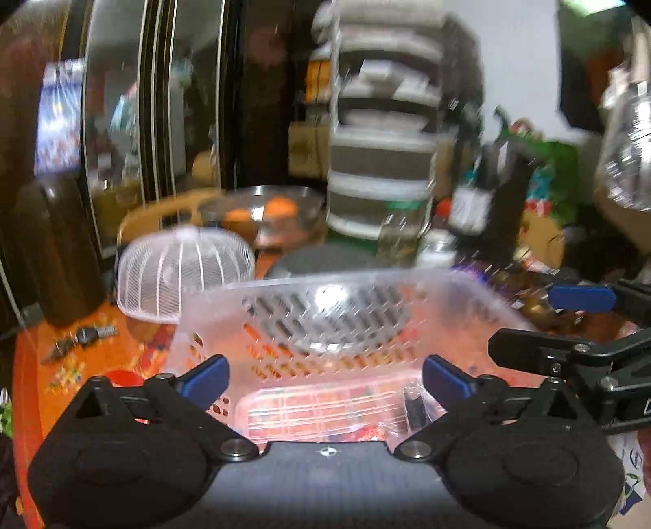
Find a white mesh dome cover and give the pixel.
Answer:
(183, 273)

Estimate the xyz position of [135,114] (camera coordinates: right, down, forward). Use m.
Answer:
(-0.642, -0.583, 0.751)

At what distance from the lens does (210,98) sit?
93.0 centimetres

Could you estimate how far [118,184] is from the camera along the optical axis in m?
0.811

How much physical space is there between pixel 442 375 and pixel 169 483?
10.4cm

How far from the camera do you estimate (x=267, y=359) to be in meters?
0.305

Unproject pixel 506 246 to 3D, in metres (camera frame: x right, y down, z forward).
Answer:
(0.340, -0.075, 0.490)

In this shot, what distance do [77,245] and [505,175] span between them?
2.465ft

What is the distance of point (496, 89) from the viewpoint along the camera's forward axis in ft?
3.008

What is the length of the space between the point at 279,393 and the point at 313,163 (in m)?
1.108

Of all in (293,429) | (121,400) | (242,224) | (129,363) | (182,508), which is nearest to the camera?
(182,508)

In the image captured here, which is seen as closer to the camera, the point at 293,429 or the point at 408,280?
the point at 293,429

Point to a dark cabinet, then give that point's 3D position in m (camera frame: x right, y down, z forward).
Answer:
[252,81], at (-0.297, -0.840, 1.009)

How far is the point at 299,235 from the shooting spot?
2.244 feet

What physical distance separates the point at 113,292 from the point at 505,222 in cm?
73.5

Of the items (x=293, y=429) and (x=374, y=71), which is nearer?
(x=293, y=429)

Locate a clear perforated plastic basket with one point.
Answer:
(326, 326)

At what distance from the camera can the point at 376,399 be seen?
1.014 ft

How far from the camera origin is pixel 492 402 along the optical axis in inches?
2.99

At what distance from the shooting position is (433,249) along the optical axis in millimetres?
478
